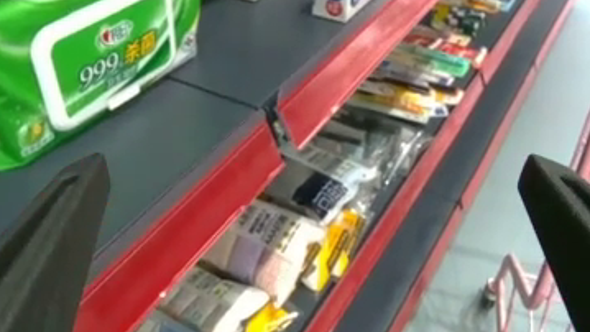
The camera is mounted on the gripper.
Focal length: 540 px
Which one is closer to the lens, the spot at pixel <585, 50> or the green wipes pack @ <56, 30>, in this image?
The green wipes pack @ <56, 30>
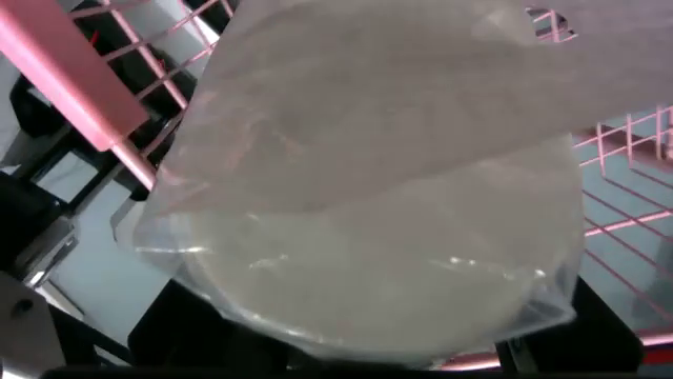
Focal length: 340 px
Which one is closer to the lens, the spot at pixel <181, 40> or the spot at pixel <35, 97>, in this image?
The spot at pixel <181, 40>
